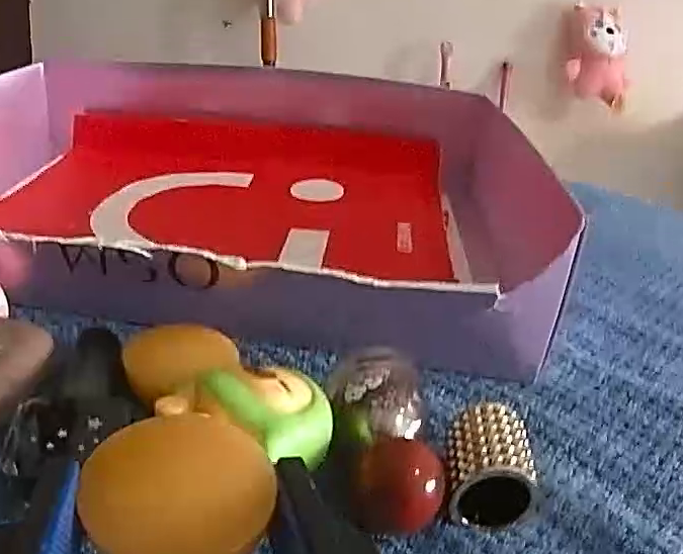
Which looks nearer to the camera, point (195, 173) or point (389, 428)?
point (389, 428)

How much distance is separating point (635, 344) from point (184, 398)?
216 millimetres

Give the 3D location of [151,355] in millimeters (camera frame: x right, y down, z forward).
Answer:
(-59, 25, 186)

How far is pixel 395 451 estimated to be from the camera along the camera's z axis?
0.158 meters

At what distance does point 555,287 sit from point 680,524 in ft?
0.301

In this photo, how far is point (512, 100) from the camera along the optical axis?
1.424 meters

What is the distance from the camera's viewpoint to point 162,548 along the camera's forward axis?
9.4cm

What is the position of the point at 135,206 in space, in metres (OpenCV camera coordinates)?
(-0.114, -0.040, 0.331)

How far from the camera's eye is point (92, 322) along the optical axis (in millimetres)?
225

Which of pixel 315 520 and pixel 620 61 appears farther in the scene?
pixel 620 61

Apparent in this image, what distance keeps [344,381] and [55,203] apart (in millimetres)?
232

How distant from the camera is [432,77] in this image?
1414 millimetres

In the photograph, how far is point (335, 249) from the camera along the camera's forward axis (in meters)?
0.308

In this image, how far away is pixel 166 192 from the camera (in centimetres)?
35.5

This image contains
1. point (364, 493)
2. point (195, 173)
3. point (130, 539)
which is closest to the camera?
point (130, 539)

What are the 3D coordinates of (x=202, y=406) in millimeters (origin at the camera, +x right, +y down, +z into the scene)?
(-34, 33, 150)

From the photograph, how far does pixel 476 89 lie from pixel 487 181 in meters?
1.160

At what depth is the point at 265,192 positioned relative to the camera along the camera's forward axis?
14.59 inches

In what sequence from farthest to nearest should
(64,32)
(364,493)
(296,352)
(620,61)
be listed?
(64,32)
(620,61)
(296,352)
(364,493)

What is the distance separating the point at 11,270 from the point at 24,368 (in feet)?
0.193

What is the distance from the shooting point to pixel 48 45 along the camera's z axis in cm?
142.0

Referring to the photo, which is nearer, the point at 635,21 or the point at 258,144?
the point at 258,144
